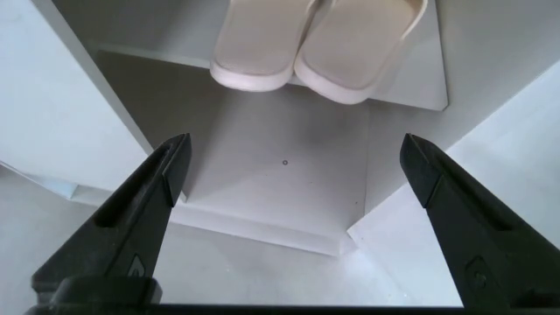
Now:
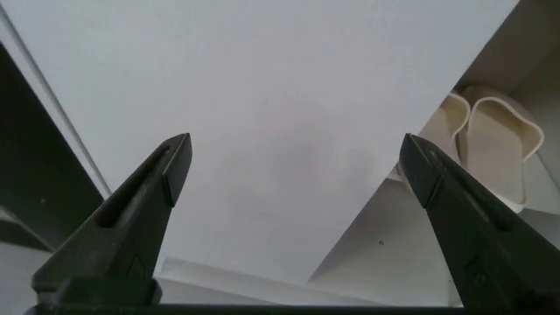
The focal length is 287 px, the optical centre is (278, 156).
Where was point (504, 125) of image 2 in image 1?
out of view
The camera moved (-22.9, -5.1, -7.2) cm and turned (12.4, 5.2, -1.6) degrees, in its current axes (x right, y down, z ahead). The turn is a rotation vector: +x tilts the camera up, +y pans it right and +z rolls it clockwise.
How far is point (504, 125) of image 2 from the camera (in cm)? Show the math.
Match in image 1: out of view, so can't triangulate
Depth by eye ≈ 39.5 cm
